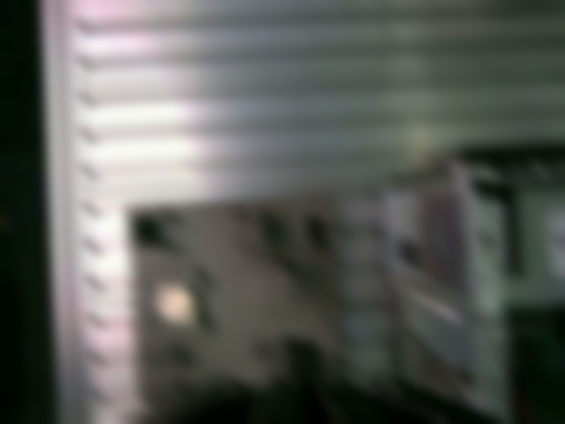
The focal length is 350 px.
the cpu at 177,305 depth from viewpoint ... 0.352m
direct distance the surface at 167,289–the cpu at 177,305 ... 0.019m
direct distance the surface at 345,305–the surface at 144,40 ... 0.364m
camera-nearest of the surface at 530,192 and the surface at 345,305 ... the surface at 530,192
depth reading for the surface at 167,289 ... 0.354m
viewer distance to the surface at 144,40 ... 0.381m
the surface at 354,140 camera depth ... 0.383m
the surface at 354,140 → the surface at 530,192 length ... 0.192m
